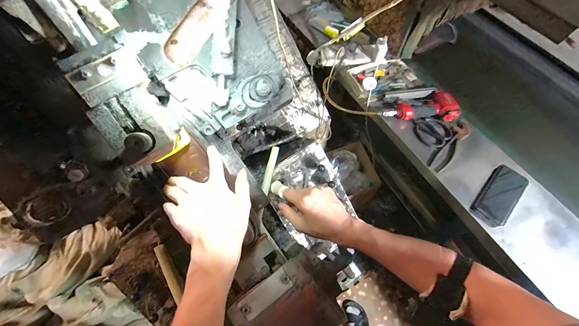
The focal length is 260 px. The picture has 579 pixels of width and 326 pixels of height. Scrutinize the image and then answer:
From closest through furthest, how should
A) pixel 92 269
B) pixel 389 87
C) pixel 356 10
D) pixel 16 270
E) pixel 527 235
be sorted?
pixel 527 235
pixel 389 87
pixel 356 10
pixel 92 269
pixel 16 270

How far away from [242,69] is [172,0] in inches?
5.61

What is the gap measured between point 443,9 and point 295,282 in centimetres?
103.7

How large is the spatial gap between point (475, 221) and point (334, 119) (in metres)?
1.033

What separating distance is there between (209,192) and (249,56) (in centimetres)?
25.1

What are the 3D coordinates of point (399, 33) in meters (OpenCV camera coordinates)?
(0.410, -0.483, 0.969)

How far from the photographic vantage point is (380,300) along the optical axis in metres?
1.342

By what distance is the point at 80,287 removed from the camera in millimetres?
1548

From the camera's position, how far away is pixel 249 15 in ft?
1.505

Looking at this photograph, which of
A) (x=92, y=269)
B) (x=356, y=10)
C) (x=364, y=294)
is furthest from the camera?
(x=92, y=269)

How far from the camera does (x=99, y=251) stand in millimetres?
1426

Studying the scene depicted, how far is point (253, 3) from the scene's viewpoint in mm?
916

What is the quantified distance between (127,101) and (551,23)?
34.24 inches

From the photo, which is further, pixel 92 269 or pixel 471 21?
pixel 92 269

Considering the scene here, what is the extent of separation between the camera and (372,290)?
4.493 feet

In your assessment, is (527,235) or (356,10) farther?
(356,10)

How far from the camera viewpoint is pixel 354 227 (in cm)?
44.7

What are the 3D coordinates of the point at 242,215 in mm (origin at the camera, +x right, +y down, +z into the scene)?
(-69, 78, 382)

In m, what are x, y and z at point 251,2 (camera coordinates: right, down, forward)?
(-0.131, -0.562, 0.908)

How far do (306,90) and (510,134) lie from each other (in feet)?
2.792

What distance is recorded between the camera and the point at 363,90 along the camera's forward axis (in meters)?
0.916

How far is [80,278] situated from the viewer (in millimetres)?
1612
